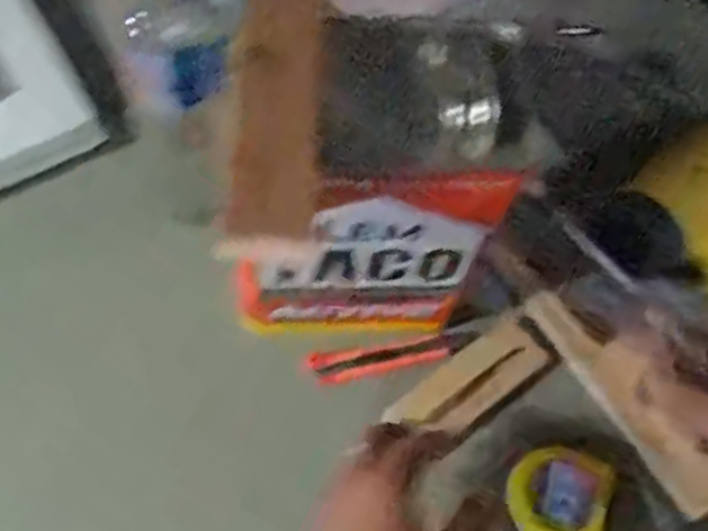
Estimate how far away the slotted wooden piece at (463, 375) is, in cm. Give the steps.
Opposite edges: (386, 423), (525, 316)
Physical size ≈ 13.5 cm
Size in pixels = √((525 - 386)² + (423 - 316)²) = 175 px
Focal length ≈ 790 px
Depth = focal length × physical size / size in pixels = 790 × 13.5 / 175 = 60.9 cm
